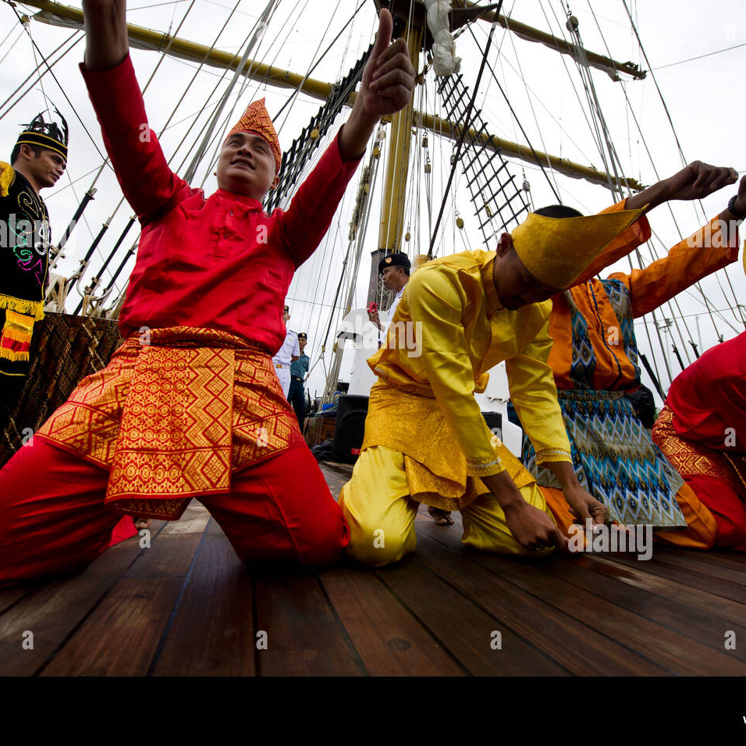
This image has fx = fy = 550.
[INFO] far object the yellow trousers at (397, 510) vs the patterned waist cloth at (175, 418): The yellow trousers
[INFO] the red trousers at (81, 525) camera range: 108 centimeters
